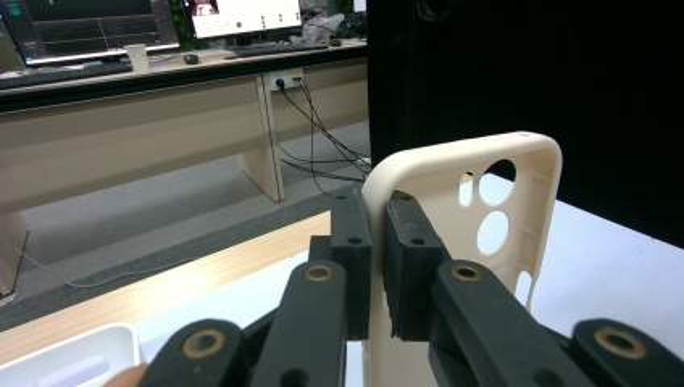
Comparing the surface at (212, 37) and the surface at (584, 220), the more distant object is the surface at (212, 37).
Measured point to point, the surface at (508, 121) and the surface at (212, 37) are 1397 millimetres apart.
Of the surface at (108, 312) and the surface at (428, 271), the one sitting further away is the surface at (108, 312).
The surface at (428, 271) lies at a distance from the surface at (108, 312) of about 466 millimetres.
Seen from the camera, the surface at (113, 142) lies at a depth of 1386 millimetres.
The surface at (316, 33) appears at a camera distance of 1848 millimetres.
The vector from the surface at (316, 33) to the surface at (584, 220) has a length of 1693 millimetres.
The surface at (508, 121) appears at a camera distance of 1160 millimetres.
